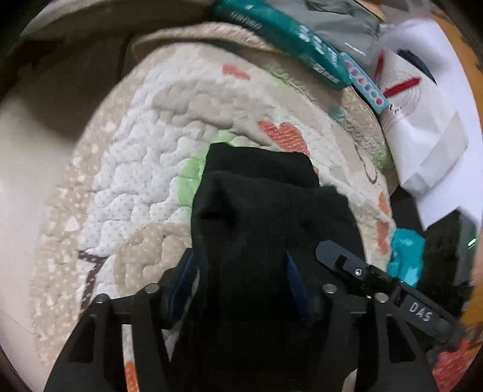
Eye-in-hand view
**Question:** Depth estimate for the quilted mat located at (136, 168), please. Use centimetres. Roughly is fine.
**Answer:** 12 centimetres

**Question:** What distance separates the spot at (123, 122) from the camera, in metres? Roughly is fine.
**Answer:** 0.13 metres

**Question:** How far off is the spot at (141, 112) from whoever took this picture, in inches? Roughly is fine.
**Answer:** 5 inches

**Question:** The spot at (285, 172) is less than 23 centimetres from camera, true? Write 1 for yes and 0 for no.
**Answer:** 1

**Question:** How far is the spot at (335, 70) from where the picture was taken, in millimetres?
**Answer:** 272 millimetres

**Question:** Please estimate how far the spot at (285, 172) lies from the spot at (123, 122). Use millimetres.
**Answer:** 154 millimetres

